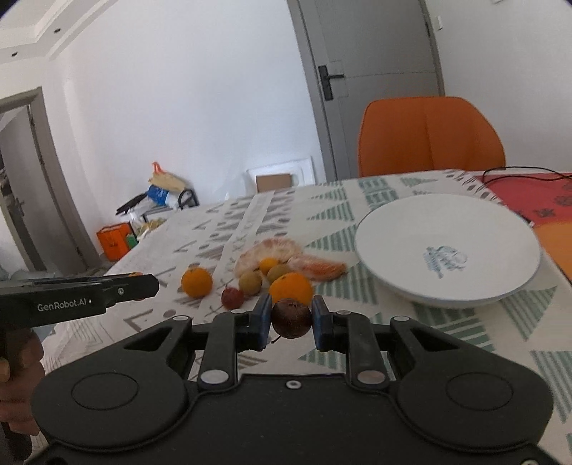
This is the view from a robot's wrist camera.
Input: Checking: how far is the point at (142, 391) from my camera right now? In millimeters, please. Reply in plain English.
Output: Relative to the camera, the point at (142, 391) sits at a depth of 45 mm.
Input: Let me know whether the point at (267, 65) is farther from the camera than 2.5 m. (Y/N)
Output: N.
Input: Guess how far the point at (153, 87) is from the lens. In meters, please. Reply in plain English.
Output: From where the picture was taken, the point at (153, 87) is about 1.570 m away.
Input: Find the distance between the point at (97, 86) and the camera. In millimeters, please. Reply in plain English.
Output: Along the camera's viewing axis, the point at (97, 86) is 1563 mm out.
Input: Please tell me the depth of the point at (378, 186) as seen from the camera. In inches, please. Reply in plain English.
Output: The z-distance from the camera to the point at (378, 186) is 19.1 in.
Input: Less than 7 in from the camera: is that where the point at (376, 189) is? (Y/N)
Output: N.
